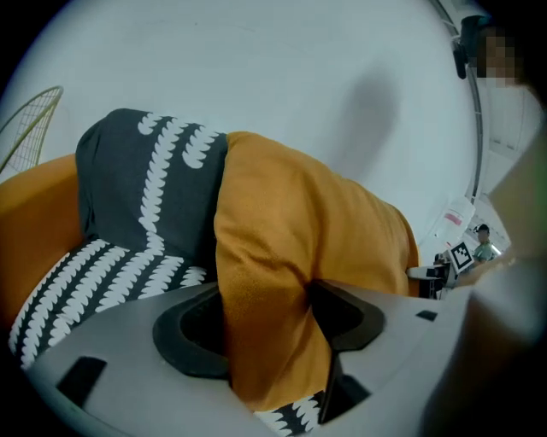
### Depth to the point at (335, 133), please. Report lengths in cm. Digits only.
29.6

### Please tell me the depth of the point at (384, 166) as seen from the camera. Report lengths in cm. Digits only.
37.0

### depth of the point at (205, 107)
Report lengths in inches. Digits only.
8.5

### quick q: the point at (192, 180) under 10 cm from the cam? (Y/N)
N

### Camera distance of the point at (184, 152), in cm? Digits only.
20.2

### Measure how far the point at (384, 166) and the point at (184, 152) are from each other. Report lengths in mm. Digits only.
594

